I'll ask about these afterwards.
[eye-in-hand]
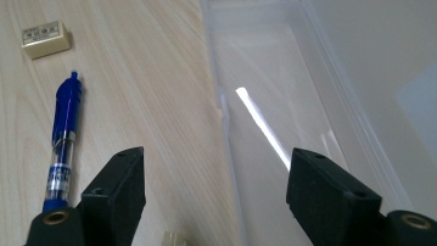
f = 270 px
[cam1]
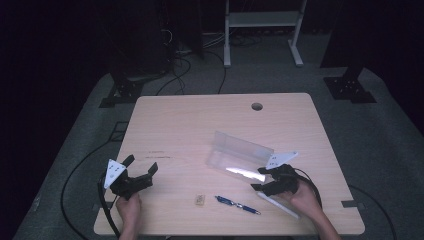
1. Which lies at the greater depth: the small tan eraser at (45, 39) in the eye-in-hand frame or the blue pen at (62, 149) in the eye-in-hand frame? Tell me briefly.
Probably the small tan eraser.
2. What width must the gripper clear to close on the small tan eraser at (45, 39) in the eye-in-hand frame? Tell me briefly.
Around 2.3 centimeters across.
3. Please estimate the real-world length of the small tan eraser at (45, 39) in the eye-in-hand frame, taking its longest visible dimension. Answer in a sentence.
I make the small tan eraser at (45, 39) in the eye-in-hand frame about 3.5 centimeters.
